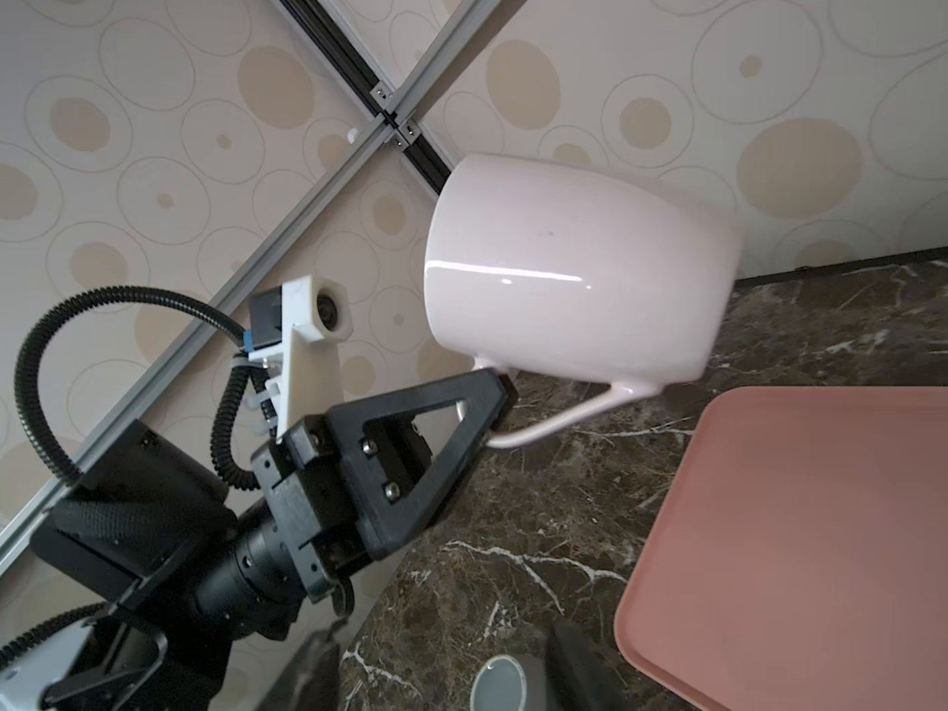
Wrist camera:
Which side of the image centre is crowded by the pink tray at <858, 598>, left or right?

right

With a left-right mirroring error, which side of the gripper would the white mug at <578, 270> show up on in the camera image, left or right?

left

